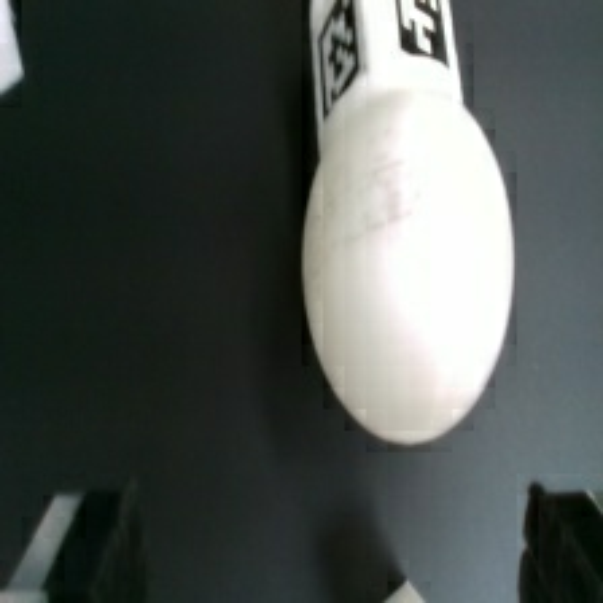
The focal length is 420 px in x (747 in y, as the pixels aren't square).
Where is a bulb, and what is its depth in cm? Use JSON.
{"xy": [407, 267], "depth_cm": 10.1}
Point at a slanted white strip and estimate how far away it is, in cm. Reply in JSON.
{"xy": [41, 566], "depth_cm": 6.6}
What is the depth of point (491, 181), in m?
0.11
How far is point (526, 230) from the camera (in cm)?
16.1
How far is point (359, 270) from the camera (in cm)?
10.5
